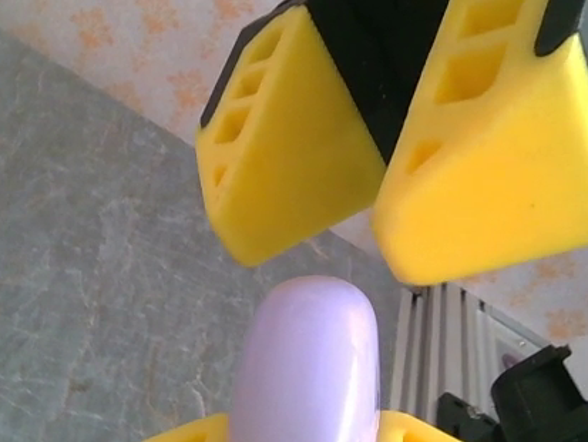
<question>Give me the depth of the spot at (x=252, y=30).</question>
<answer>151 millimeters</answer>
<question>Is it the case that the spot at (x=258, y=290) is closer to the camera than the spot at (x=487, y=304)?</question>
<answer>yes</answer>
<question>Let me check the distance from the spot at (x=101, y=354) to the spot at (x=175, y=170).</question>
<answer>268 millimeters</answer>
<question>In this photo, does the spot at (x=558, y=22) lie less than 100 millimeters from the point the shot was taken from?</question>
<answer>yes</answer>
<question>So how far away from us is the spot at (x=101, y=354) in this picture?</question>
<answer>392 millimeters</answer>
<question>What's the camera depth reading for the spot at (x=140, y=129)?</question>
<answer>642 millimeters</answer>
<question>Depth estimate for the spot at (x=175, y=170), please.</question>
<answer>615 millimeters</answer>
